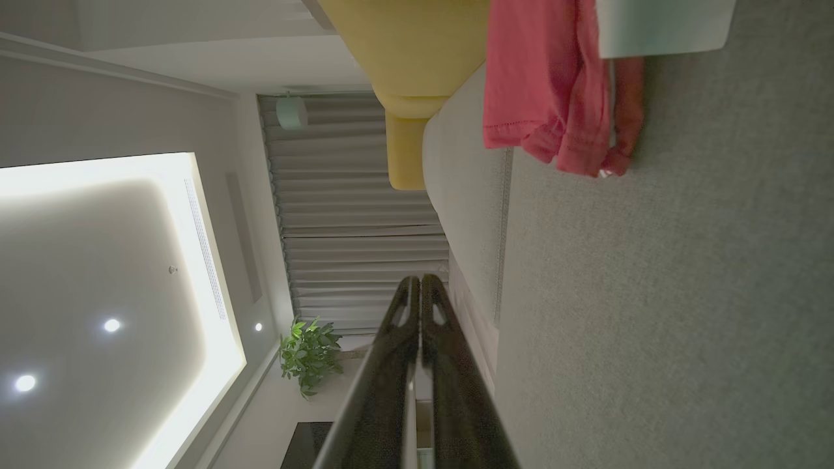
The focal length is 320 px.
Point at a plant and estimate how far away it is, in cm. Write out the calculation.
Pixel: (309, 354)
Endpoints: (285, 377), (334, 329)
Apparent size = √((334 - 285)² + (377 - 329)²) = 69 px
Real size ≈ 76.1 cm
Depth = focal length · real size / apparent size = 320 · 76.1 / 69 = 352.9 cm
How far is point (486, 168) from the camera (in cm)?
58.8
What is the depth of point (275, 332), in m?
4.186
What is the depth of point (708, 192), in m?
0.123
